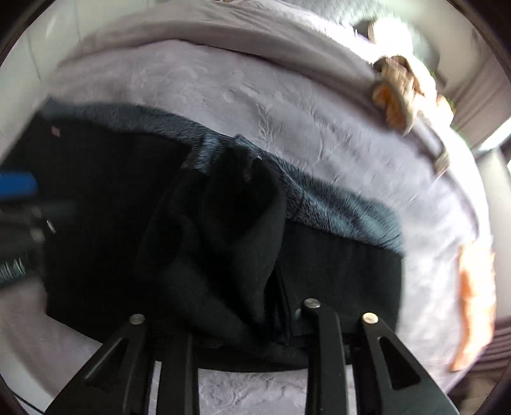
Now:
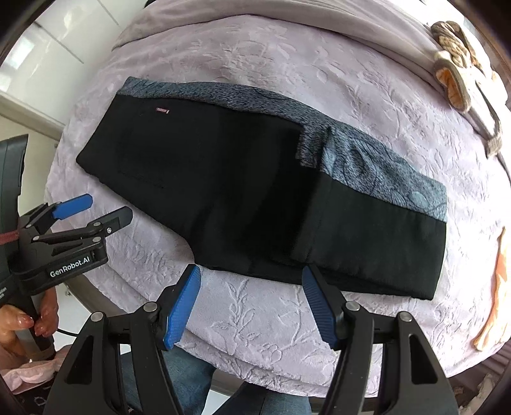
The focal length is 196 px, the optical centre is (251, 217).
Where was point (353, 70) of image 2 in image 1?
[269, 89]
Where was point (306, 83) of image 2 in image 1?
[207, 102]
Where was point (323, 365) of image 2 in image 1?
out of view
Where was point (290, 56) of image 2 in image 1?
[198, 76]
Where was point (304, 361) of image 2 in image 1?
out of view
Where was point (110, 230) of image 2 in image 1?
moved
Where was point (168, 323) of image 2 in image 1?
on the gripper
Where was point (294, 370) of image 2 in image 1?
out of view
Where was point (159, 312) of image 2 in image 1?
on the gripper
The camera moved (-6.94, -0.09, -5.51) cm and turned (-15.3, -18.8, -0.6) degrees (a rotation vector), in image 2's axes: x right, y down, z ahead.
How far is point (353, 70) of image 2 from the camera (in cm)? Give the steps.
In image 1: (269, 89)
Lens distortion: too large to triangulate
Depth by eye ≈ 22.1 cm
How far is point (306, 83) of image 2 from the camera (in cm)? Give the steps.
In image 1: (207, 102)
Lens distortion: too large to triangulate
Depth by eye ≈ 22.5 cm
